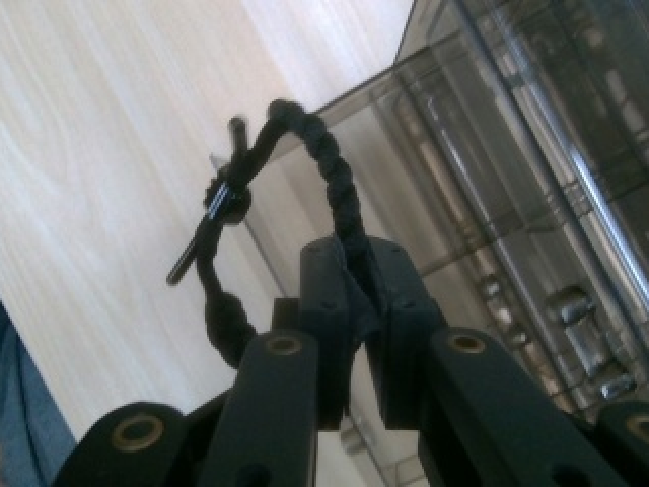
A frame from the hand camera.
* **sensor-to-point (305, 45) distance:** 0.219 m
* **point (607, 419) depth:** 0.057 m
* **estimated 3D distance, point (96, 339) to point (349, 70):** 0.189 m
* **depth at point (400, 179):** 0.218 m
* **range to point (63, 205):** 0.225 m
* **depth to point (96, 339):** 0.225 m
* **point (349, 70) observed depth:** 0.218 m
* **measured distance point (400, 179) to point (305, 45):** 0.082 m
